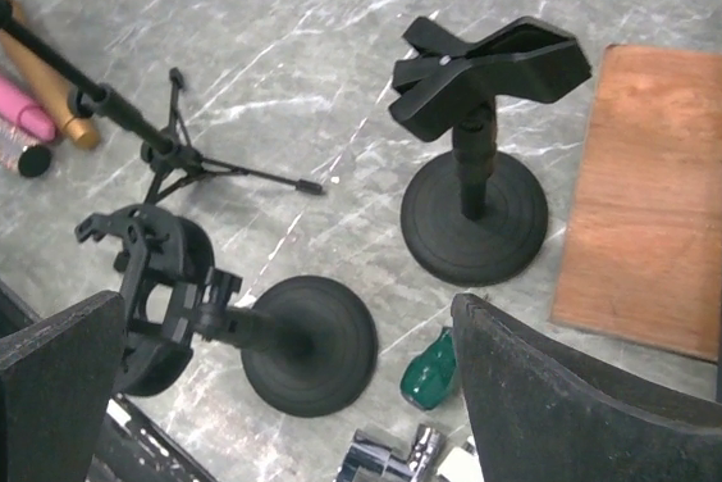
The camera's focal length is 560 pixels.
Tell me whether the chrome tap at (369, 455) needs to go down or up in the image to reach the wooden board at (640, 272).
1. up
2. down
1

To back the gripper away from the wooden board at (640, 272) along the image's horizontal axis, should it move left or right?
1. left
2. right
1

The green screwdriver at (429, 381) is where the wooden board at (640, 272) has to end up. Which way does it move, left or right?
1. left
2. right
1

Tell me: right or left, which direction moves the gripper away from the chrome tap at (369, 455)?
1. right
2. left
2

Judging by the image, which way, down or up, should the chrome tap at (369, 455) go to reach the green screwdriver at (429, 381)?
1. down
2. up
2

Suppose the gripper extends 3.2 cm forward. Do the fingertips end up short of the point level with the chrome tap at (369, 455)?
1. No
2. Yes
2

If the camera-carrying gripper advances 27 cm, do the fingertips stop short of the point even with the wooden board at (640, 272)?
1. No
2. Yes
1

